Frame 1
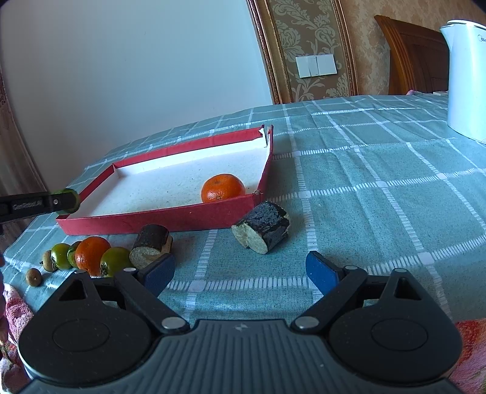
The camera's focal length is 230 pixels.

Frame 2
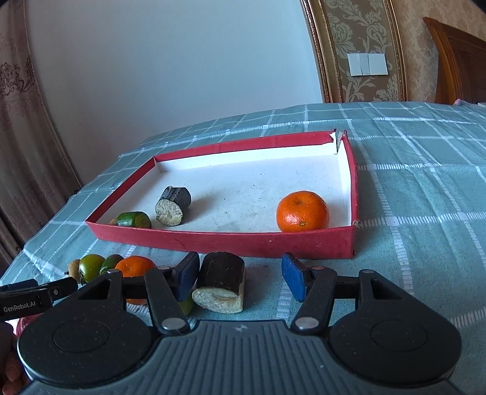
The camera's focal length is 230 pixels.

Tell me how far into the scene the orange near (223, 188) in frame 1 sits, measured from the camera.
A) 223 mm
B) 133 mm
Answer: A
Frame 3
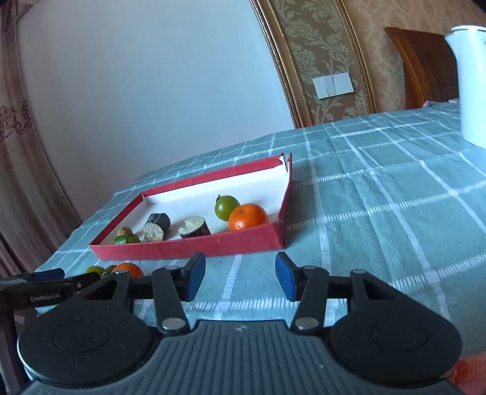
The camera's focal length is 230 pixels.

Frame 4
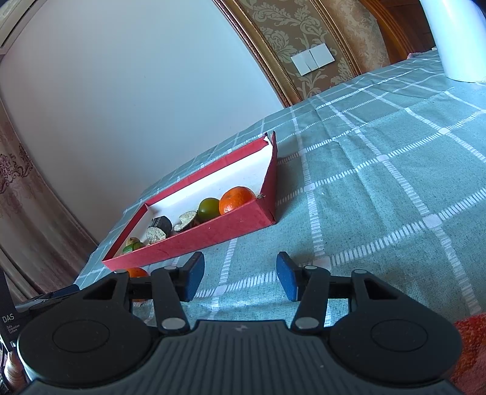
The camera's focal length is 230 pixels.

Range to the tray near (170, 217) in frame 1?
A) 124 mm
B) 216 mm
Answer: B
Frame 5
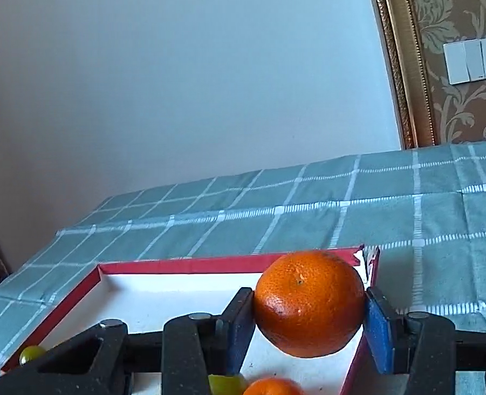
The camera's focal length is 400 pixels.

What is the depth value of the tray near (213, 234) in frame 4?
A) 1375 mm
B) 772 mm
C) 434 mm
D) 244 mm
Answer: D
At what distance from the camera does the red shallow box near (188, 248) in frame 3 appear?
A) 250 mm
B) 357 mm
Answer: A
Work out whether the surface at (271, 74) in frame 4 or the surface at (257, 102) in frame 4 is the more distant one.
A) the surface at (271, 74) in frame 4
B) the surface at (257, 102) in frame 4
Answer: B
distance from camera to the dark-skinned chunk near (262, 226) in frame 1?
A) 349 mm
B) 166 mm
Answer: B
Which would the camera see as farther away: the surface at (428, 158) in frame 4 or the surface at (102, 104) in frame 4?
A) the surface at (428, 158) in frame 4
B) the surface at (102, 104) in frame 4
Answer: B
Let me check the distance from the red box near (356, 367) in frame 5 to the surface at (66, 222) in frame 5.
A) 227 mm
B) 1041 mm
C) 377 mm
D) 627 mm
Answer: B
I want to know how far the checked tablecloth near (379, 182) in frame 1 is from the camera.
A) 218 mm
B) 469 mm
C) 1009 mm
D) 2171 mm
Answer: A
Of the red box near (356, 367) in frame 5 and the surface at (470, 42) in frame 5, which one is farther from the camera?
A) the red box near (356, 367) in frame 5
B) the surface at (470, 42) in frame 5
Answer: B
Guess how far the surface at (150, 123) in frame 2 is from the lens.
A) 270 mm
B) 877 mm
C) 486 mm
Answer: B
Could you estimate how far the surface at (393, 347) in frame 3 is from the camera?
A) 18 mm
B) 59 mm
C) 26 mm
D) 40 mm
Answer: D
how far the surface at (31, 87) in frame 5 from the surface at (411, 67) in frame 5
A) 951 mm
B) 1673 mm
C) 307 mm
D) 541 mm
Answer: A
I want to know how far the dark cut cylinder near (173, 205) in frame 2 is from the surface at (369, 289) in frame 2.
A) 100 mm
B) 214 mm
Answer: B
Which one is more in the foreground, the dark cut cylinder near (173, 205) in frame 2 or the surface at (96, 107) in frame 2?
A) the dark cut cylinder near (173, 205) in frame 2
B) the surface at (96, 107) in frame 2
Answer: A
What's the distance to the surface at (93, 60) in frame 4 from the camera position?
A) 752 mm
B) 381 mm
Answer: A
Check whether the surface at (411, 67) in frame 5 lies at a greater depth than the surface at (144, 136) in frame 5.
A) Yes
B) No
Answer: B
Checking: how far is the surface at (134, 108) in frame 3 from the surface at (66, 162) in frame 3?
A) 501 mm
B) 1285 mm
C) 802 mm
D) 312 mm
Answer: A
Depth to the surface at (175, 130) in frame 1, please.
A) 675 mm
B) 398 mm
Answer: A
